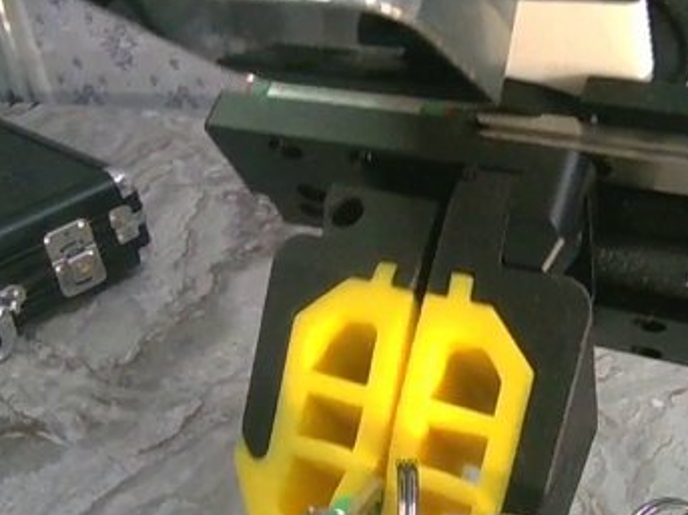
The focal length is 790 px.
**Question:** Can you tell how far pixel (x=257, y=5) is from the camera?
**Answer:** Looks like 8.2cm.

**Question:** Work out how far pixel (x=550, y=469) is from the camera's viewpoint.
**Answer:** Maybe 11.3cm.

**Question:** Give me the range from the camera to pixel (x=362, y=243).
**Answer:** Approximately 13.1cm.

